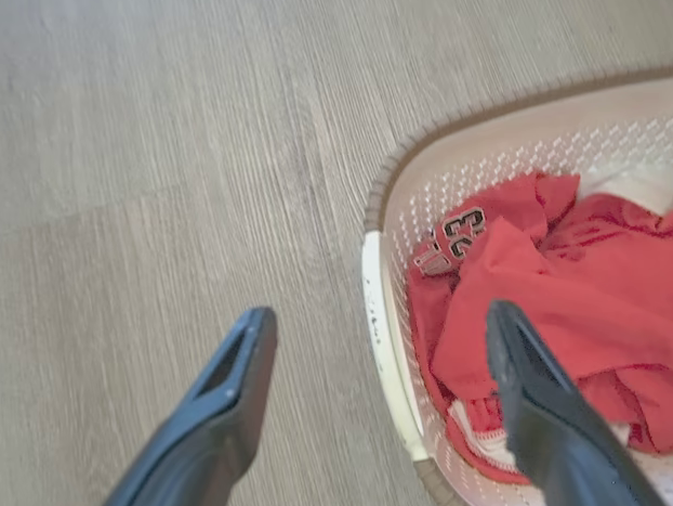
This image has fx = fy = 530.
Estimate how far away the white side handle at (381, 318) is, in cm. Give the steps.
Actual span ≈ 10.8 cm
Edge pixels: (364, 241), (412, 459)
Apparent span = √((412 - 364)² + (459 - 241)²) = 223 px
Distance from the camera = focal length × actual span / apparent span = 530 × 10.8 / 223 = 25.7 cm
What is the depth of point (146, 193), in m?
0.45
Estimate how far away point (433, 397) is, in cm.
35.0
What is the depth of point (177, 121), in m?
0.47
